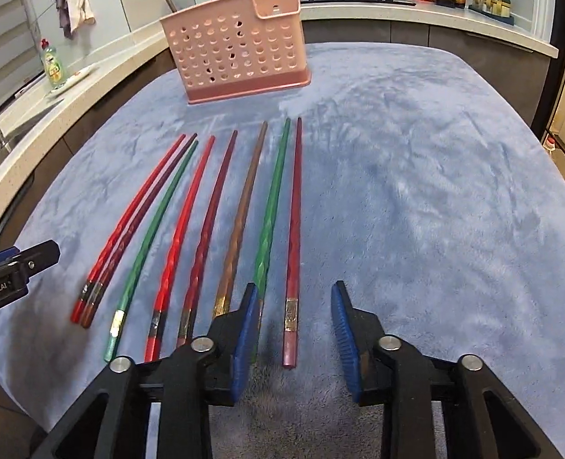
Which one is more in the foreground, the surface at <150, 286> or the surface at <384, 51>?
The surface at <150, 286>.
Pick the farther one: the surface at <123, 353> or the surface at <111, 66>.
The surface at <111, 66>.
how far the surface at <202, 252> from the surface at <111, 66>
About 67.1 cm.
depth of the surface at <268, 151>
About 25.3 cm.
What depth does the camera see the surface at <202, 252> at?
About 18.8 cm.
